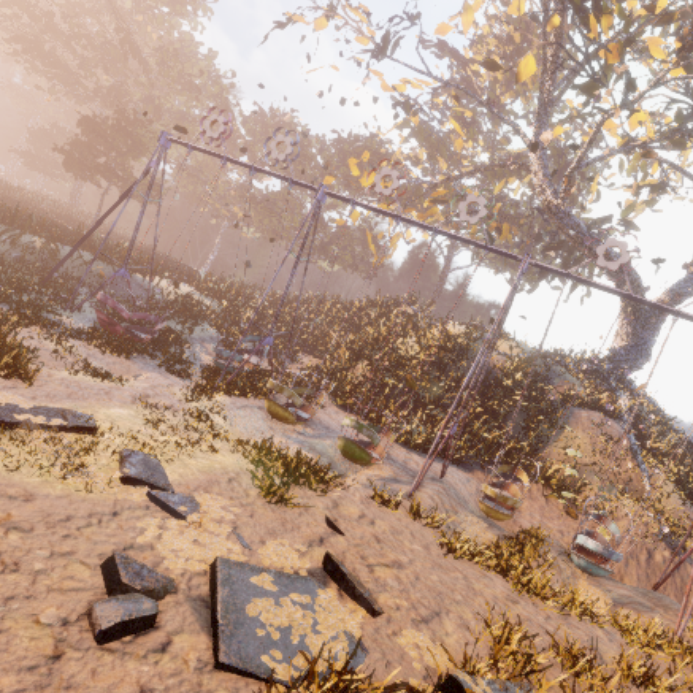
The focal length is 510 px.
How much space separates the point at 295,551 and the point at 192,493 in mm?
1843

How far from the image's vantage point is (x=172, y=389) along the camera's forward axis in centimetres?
1272

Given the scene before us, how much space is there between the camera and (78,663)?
4.09 m

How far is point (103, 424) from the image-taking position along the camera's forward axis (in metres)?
9.15

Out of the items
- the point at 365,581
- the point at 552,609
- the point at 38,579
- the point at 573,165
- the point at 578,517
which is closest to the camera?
the point at 38,579

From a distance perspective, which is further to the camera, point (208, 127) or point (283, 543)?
point (208, 127)

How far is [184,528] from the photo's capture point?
6650 mm

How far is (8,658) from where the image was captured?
3.95 m

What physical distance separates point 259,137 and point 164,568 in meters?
60.9

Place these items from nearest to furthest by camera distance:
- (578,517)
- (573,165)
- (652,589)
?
1. (652,589)
2. (578,517)
3. (573,165)

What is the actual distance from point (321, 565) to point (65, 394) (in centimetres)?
605

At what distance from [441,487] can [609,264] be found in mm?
6832

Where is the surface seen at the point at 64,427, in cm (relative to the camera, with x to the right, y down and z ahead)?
(-434, 132, 828)

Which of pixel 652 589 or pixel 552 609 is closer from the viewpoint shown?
pixel 552 609

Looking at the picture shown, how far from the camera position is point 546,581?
838 cm

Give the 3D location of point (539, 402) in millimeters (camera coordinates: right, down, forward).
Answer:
(7462, 2171, 18717)

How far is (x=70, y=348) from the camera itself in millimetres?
12925

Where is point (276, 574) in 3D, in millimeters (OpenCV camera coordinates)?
(-841, 2809, 6022)

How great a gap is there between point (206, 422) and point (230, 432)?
64 cm

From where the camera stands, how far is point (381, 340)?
21.7 m

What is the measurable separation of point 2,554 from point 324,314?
86.6ft

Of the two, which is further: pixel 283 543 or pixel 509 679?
pixel 283 543

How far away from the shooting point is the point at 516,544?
10.7 m
